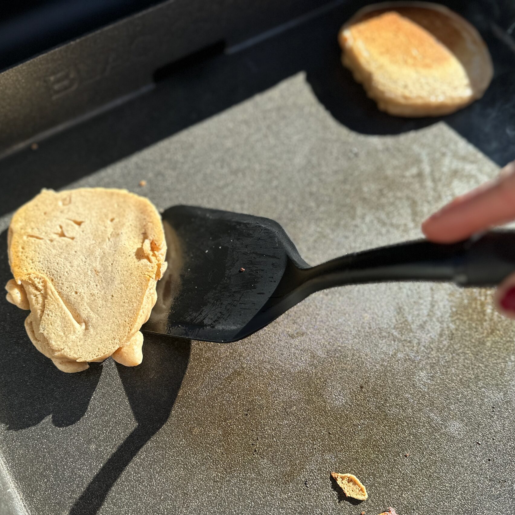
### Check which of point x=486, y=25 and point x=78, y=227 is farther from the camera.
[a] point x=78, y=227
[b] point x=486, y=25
[b] point x=486, y=25

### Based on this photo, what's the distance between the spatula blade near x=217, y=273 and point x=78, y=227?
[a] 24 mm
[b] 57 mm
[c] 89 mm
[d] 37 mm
[c] 89 mm

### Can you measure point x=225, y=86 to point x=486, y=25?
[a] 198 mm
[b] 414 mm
[a] 198 mm

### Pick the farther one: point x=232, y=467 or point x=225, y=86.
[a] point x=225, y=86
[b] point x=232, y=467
[a] point x=225, y=86

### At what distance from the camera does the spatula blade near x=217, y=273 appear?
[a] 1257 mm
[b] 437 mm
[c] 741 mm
[b] 437 mm

